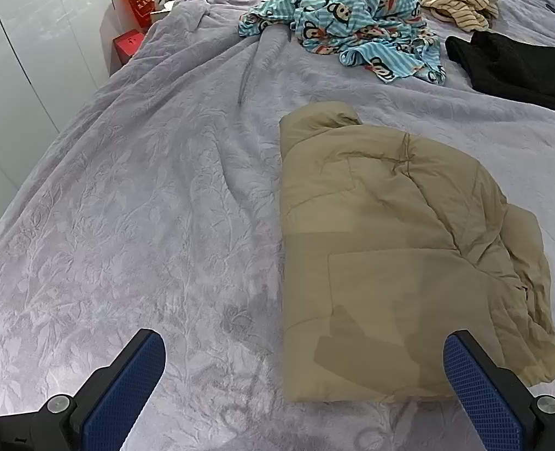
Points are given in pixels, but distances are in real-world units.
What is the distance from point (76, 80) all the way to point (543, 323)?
209.2cm

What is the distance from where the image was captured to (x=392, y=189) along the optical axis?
331mm

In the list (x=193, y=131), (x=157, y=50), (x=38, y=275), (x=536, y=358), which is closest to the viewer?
(x=536, y=358)

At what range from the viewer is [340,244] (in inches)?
12.21

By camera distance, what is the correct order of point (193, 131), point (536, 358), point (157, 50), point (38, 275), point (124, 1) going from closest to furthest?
point (536, 358), point (38, 275), point (193, 131), point (157, 50), point (124, 1)

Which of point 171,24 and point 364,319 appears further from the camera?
point 171,24

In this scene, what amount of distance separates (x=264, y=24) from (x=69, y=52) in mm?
1312

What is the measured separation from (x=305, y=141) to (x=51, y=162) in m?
0.477

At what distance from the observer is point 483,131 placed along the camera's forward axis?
0.541 metres

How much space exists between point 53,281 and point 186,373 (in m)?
0.255

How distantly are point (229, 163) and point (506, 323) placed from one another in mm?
430

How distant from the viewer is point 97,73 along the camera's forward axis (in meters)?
1.658

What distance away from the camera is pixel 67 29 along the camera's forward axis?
1.297 m

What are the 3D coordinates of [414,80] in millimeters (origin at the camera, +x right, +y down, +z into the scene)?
(280, -304, 613)

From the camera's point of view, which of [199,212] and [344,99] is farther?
[344,99]

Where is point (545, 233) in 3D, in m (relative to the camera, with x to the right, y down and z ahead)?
(0.423, 0.011, 0.409)

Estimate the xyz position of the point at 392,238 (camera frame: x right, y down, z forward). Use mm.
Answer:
(108, 12, 303)

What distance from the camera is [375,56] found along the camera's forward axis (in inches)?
24.75

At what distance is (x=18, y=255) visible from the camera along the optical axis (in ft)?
1.401

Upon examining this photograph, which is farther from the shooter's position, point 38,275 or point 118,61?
point 118,61

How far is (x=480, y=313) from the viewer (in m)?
0.255

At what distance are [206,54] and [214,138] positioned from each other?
31.3 cm

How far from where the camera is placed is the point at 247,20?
0.766 meters
